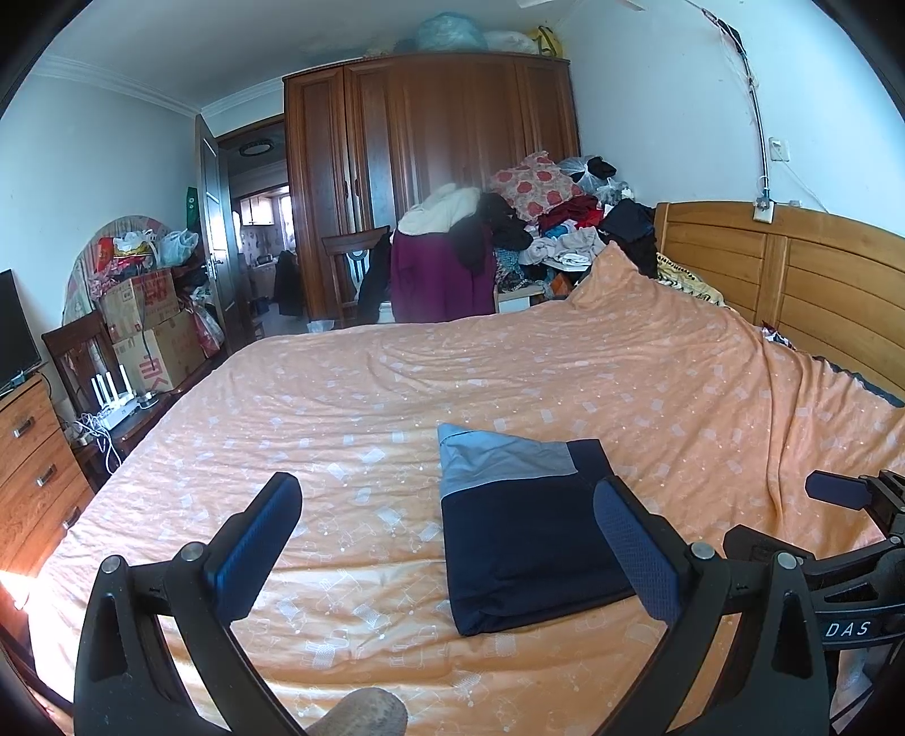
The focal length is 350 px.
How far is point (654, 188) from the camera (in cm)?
143.4
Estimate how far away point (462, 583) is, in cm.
32.1
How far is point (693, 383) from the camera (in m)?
0.681
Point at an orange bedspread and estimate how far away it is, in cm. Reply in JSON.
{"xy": [714, 420], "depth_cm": 56.0}
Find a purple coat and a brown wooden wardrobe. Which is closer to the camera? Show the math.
Purple coat: pixel (431, 287), depth ≈ 174.9 cm
Brown wooden wardrobe: pixel (382, 131), depth ≈ 202.6 cm
Comparison: 174.9 < 202.6
Closer to the camera: purple coat
